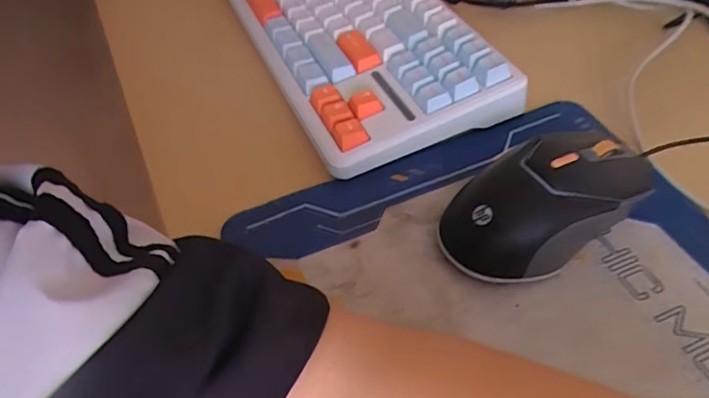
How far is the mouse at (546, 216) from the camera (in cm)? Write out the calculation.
Endpoints: (459, 269), (620, 142)
True size ≈ 10.8 cm
Size in pixels = √((620 - 459)² + (269 - 142)²) = 205 px
Focal length ≈ 520 px
Distance from the camera = focal length · true size / size in pixels = 520 · 10.8 / 205 = 27.4 cm
